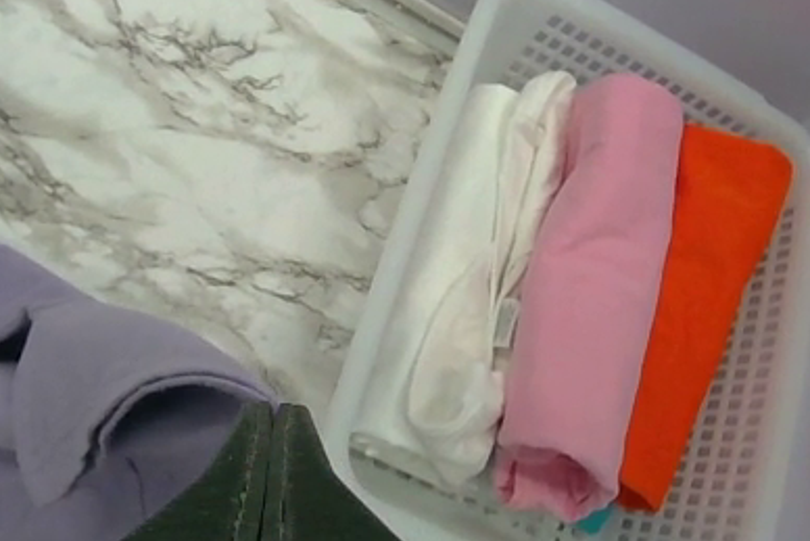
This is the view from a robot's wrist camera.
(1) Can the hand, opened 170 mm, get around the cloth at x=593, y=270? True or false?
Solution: True.
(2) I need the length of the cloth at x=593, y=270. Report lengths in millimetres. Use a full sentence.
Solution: From one end to the other, the cloth at x=593, y=270 is roughly 259 mm.
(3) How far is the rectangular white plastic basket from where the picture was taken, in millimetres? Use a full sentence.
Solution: The depth of the rectangular white plastic basket is 517 mm.
